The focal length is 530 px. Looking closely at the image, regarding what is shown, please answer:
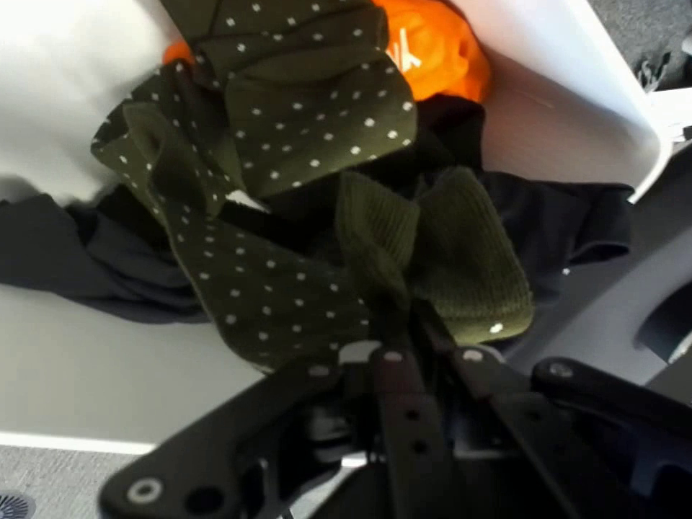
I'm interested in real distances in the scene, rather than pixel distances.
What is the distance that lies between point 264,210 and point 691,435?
0.29m

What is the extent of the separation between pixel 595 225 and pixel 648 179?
0.05 metres

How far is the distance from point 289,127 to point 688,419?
0.21 meters

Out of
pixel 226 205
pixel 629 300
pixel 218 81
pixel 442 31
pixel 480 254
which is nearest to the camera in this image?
pixel 480 254

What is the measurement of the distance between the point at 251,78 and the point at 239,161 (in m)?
0.04

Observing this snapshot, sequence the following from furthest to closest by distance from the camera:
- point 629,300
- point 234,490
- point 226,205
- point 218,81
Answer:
point 629,300 → point 226,205 → point 218,81 → point 234,490

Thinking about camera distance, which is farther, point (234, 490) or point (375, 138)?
point (375, 138)

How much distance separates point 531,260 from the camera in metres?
0.33

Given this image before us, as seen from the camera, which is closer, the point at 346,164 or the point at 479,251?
the point at 479,251

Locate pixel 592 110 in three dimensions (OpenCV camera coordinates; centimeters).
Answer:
(14.2, -8.7, 31.9)

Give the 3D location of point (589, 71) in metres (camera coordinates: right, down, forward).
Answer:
(0.119, -0.093, 0.271)

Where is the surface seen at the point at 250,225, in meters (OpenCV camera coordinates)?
(-0.066, -0.024, 0.359)

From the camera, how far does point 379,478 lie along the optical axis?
0.286 ft

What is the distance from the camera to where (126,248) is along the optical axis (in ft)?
0.99

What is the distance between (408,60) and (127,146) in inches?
6.68

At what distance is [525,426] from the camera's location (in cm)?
9.7

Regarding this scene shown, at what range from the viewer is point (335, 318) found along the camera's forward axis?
175 millimetres

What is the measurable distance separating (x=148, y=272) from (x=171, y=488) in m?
0.25

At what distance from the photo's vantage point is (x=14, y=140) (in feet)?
0.95

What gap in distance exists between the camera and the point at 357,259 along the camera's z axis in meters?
0.17

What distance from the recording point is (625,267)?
0.57 meters

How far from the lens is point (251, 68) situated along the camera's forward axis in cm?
26.7

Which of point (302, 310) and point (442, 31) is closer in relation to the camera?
point (302, 310)
